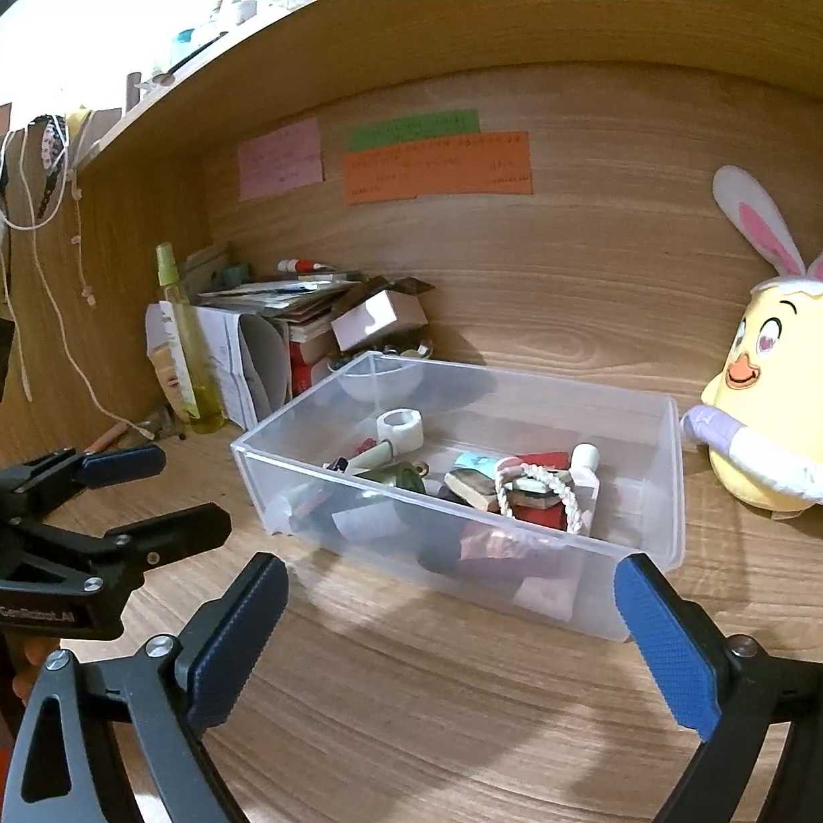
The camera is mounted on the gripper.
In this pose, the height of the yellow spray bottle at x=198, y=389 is 6 in.
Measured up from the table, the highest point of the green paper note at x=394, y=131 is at 12 in.
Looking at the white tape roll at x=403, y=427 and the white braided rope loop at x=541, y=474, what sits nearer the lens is the white braided rope loop.
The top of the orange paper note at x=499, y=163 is 10 in above the table.
